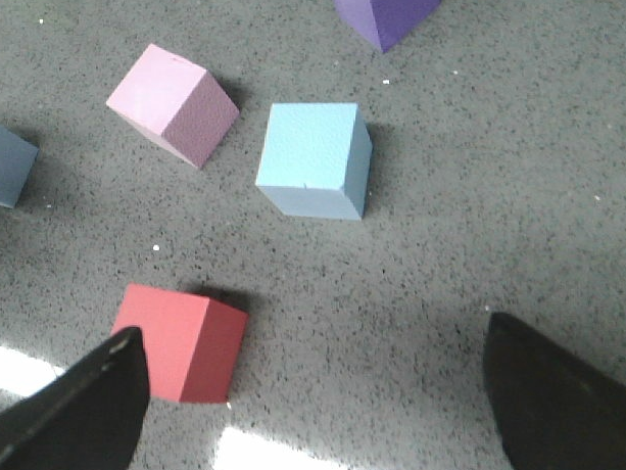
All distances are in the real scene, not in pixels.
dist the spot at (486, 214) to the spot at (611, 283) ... 8.2 centimeters
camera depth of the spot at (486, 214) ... 33.6 centimeters
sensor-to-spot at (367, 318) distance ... 33.6 centimeters
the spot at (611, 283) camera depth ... 30.3 centimeters
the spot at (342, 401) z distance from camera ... 32.4 centimeters
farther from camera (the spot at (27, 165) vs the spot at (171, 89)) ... the spot at (27, 165)
